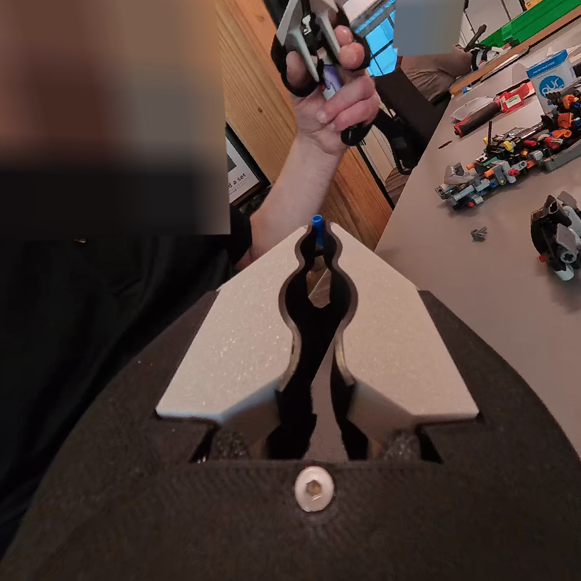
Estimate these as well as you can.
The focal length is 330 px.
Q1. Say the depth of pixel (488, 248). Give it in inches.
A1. approximately 11.1 in

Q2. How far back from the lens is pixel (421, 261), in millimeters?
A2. approximately 341 mm

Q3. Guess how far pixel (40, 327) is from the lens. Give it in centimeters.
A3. approximately 24.6 cm

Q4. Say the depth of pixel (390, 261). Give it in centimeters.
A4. approximately 39.2 cm

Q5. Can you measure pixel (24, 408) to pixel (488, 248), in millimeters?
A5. approximately 362 mm

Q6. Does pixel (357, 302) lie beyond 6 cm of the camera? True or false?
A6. true

